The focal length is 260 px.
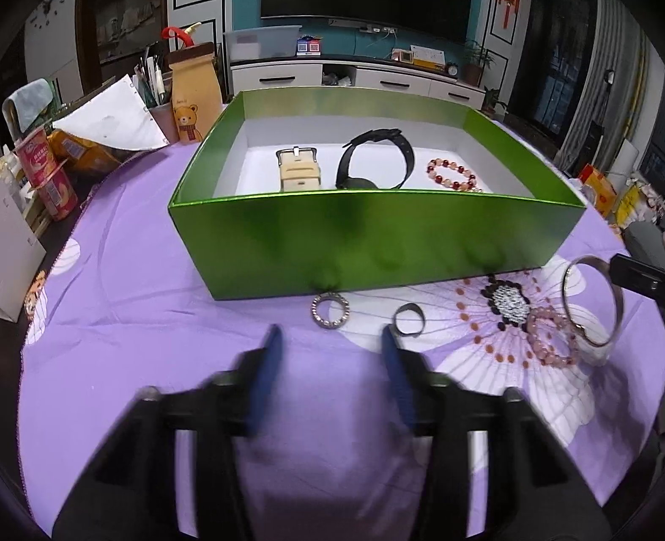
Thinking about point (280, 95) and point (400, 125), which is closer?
point (280, 95)

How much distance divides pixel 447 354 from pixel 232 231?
0.132m

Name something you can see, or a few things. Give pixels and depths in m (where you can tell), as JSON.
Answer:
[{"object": "red-and-pink bead bracelet", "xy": [452, 175]}, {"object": "rhinestone ring", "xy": [329, 310]}, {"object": "black watch", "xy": [375, 162], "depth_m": 0.258}, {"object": "cream watch strap", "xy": [298, 169], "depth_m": 0.134}, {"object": "plain dark ring", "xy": [408, 318]}, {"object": "green box", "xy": [373, 235], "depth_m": 0.121}]

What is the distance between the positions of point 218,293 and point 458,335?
0.146m

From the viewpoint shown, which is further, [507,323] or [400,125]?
[400,125]

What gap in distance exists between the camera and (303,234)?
11.5 cm

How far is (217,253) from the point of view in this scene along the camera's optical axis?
0.116 meters

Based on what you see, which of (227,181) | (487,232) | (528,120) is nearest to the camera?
(487,232)

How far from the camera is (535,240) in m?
0.147

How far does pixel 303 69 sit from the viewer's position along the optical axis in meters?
1.321

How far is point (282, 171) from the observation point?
132mm

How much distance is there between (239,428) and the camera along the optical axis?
0.063 m

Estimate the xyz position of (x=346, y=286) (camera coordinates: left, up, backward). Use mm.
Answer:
(-8, -9, -153)

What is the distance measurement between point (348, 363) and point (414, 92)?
82.43 inches

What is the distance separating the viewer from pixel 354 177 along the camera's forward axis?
0.237m

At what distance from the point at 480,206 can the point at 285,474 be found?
0.161 m

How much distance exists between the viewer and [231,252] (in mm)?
117

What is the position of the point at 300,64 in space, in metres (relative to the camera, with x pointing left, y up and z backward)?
(0.206, 1.333, -1.289)
